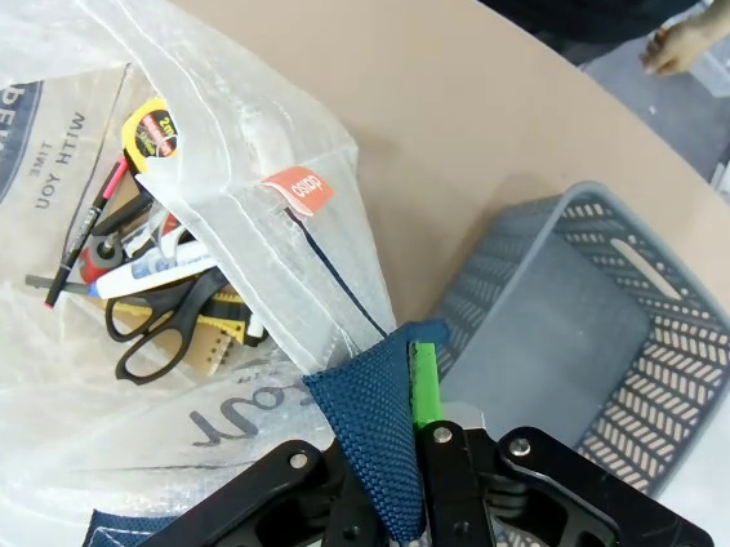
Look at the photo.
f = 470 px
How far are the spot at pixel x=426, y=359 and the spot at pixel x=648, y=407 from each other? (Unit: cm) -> about 33.8 centimeters
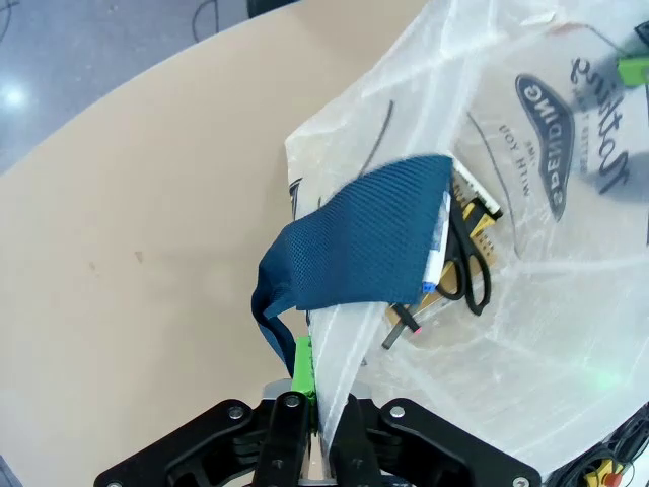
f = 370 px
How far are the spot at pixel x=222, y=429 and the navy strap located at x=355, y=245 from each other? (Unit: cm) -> about 6.4 centimeters
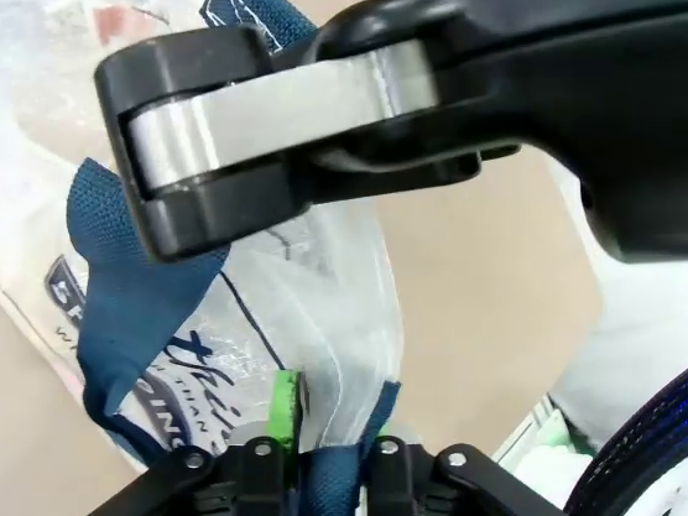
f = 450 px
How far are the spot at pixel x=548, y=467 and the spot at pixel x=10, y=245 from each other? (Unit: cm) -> about 77.5 centimeters
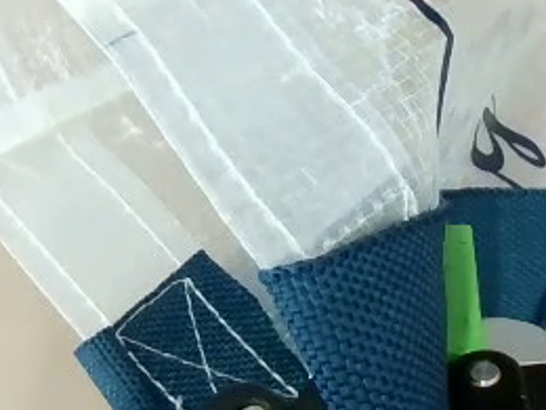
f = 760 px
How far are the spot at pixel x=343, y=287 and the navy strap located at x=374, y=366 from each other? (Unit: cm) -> about 1.1 centimeters
